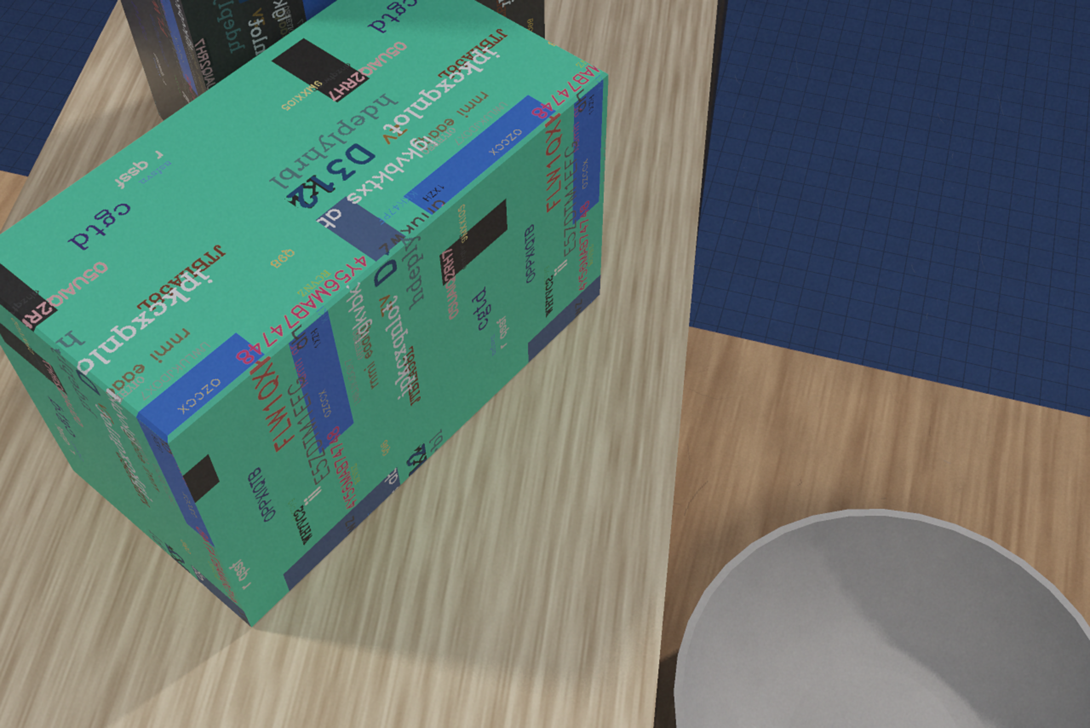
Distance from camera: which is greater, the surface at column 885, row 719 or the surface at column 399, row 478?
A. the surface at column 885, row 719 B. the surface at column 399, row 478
A
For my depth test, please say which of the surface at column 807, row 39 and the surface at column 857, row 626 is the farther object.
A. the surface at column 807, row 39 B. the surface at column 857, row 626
A
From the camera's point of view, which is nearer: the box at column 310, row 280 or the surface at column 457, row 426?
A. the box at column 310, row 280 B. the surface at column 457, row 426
A
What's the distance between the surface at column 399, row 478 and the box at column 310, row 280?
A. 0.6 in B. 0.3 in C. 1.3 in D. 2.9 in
D
